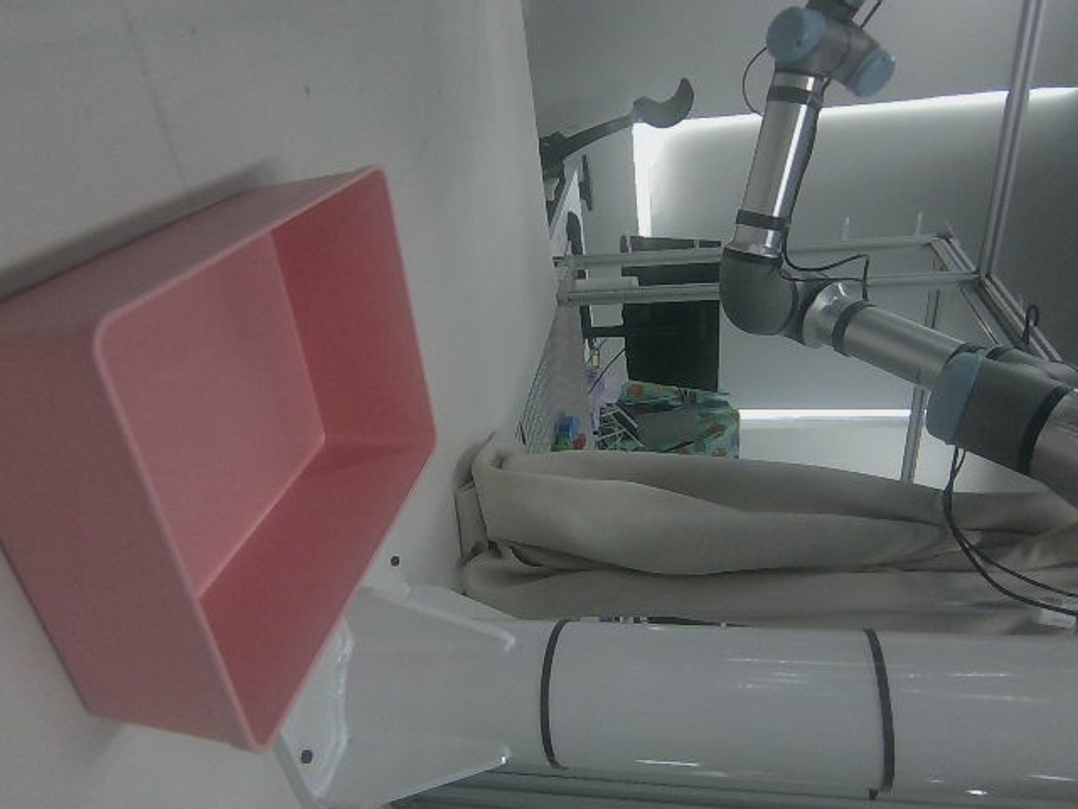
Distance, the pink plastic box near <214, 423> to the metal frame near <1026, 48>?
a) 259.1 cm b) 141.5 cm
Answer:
b
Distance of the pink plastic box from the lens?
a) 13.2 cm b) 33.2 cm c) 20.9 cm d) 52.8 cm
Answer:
d
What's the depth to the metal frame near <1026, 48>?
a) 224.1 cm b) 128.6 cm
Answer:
b
